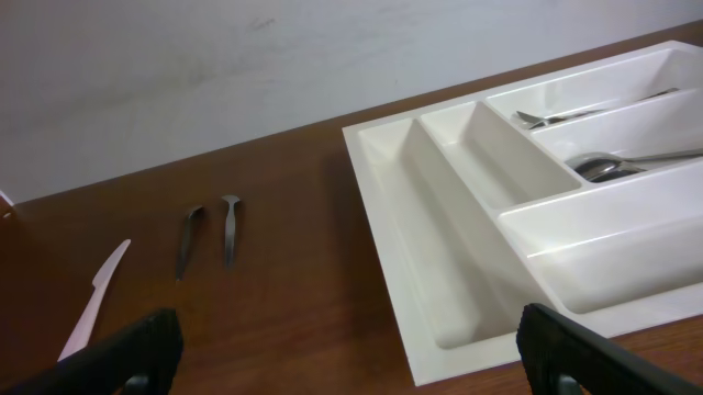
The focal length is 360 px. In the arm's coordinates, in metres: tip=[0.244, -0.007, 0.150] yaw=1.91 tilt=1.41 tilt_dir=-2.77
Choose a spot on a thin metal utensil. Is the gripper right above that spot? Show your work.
Thin metal utensil: at (528, 120)
Going straight down, the gripper lands: below the image
Error right in the image: about 0.198 m
Error up in the image: about 0.366 m
Image right, in the arm's axes = (cos(yaw), sin(yaw)) = (cos(1.91), sin(1.91)) = (-0.333, 0.943)
Image up, in the arm's axes = (-sin(yaw), cos(yaw)) = (-0.943, -0.333)
Move = error right * image right + error up * image up = 0.198 * (-0.333, 0.943) + 0.366 * (-0.943, -0.333) = (-0.411, 0.065) m
Goal = tip + move = (0.244, -0.007) + (-0.411, 0.065) = (-0.167, 0.058) m
Distance to move = sqrt((-0.411)^2 + 0.065^2) = 0.416 m
Lined up (within 0.02 m)? 0.416 >= 0.02, so no
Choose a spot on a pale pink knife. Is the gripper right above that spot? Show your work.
Pale pink knife: at (79, 338)
Going straight down, the gripper lands: below the image
Error right in the image: about -0.296 m
Error up in the image: about 0.134 m
Image right, in the arm's axes = (cos(yaw), sin(yaw)) = (cos(1.91), sin(1.91)) = (-0.333, 0.943)
Image up, in the arm's axes = (-sin(yaw), cos(yaw)) = (-0.943, -0.333)
Move = error right * image right + error up * image up = -0.296 * (-0.333, 0.943) + 0.134 * (-0.943, -0.333) = (-0.028, -0.324) m
Goal = tip + move = (0.244, -0.007) + (-0.028, -0.324) = (0.216, -0.331) m
Distance to move = sqrt((-0.028)^2 + (-0.324)^2) = 0.325 m
Lined up (within 0.02 m)? 0.325 >= 0.02, so no
